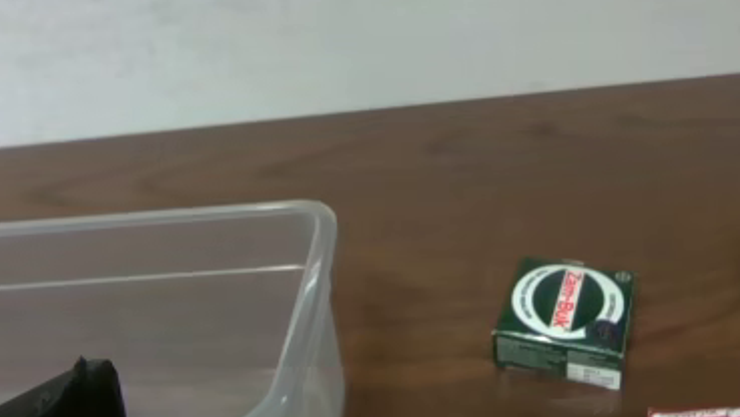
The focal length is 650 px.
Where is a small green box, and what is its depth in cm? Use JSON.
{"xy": [566, 311], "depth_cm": 32.2}
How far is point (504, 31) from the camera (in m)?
0.581
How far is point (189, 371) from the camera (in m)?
0.339
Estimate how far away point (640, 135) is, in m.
0.521
